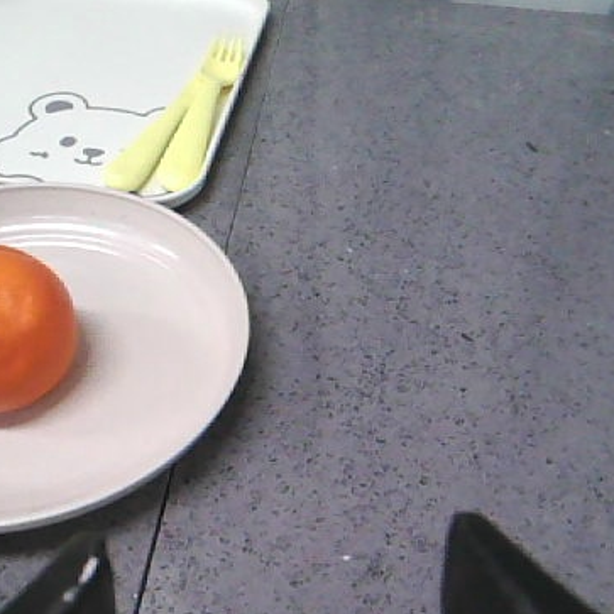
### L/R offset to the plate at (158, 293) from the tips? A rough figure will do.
6 cm left.

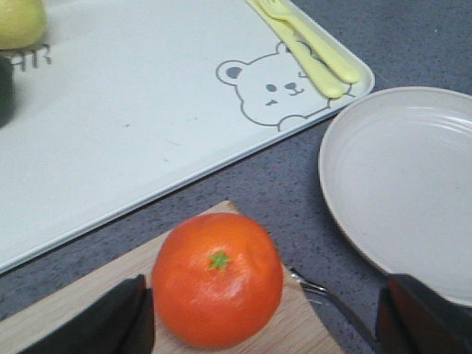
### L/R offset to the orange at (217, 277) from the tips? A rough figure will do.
2 cm left.

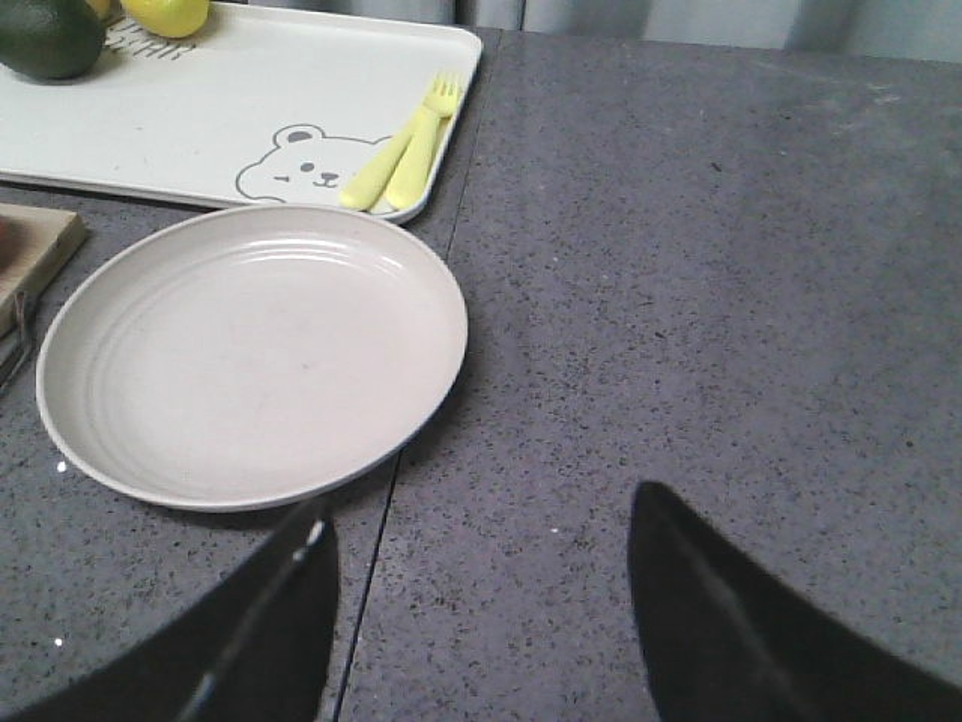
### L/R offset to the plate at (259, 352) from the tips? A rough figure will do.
11 cm left.

